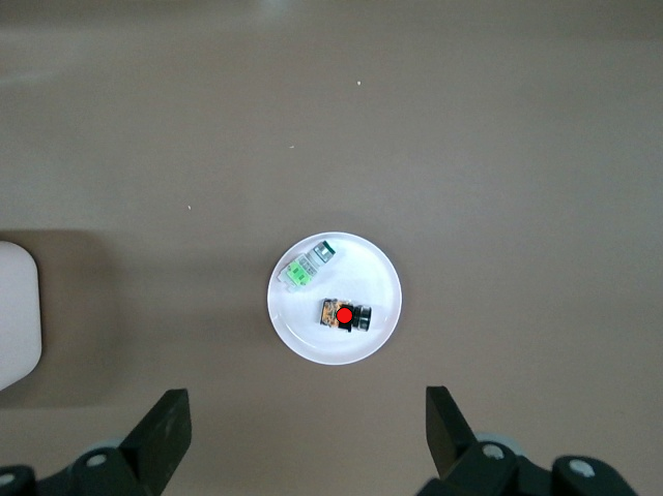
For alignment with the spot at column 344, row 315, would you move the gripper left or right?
right
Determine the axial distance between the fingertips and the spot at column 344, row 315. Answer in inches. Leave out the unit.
14.5
